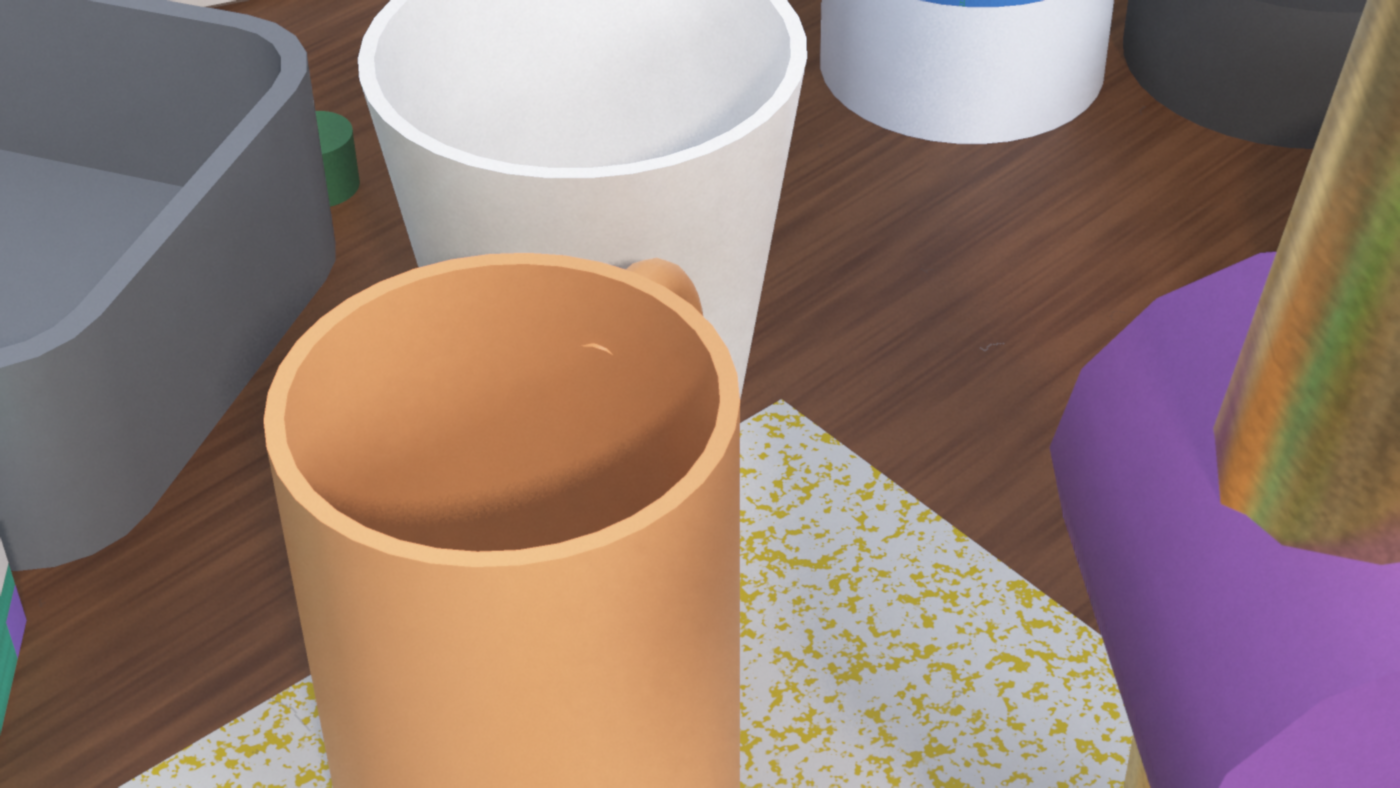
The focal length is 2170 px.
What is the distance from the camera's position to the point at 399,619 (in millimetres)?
315

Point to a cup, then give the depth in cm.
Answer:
[593,116], 47.5 cm

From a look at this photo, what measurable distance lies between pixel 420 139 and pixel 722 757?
12.6cm

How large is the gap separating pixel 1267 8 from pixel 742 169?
18.7 centimetres

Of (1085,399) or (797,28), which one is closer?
(1085,399)

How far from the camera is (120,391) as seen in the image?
0.435 m

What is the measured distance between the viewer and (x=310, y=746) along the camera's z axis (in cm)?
40.8

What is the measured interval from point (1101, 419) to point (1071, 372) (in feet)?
0.716

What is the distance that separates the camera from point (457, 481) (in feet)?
1.259

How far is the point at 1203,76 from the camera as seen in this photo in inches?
21.71

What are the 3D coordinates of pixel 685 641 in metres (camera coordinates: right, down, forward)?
(-0.002, 0.038, 0.332)

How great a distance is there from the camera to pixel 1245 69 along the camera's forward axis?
0.543 metres

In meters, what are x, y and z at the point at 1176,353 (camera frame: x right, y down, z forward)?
(0.058, -0.005, 0.265)

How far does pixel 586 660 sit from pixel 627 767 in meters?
0.028

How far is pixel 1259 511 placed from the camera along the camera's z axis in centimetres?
24.1

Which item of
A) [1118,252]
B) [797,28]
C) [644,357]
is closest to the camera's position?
[644,357]

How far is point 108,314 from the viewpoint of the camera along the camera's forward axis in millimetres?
425

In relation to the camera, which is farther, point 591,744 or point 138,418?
point 138,418
